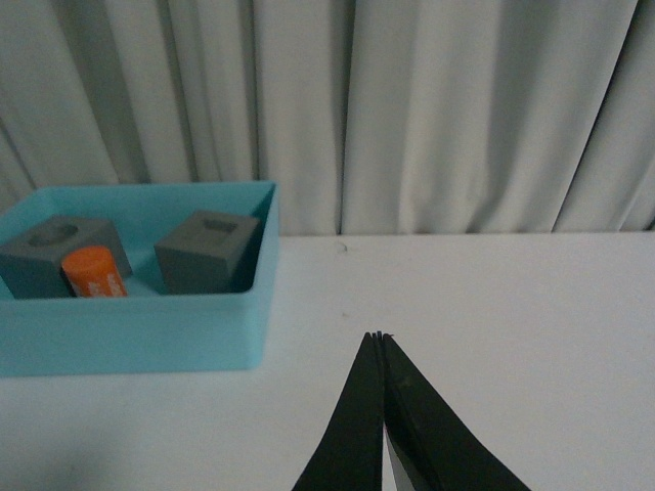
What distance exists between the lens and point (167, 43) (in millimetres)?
465

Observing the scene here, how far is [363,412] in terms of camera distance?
0.072 m

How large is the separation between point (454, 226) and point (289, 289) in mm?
282

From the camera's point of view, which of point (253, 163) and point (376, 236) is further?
point (376, 236)

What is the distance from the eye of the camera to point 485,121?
0.533m

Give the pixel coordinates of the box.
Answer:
[143,332]

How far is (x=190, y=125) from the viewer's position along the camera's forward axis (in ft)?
1.677

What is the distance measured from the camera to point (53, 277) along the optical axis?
16.98 inches

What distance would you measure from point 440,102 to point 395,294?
0.248m

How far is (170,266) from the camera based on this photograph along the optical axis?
449 mm

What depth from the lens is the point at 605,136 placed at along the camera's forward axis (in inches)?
20.74

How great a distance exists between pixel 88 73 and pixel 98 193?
0.150 m

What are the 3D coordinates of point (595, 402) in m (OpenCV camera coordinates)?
(0.248, 0.141, 0.375)

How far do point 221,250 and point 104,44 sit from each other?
0.287 meters

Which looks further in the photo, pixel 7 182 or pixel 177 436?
pixel 7 182

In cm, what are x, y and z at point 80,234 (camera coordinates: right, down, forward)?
(-28.3, -1.8, 46.2)

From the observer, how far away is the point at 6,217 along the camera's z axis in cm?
48.1

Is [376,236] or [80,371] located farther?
[376,236]
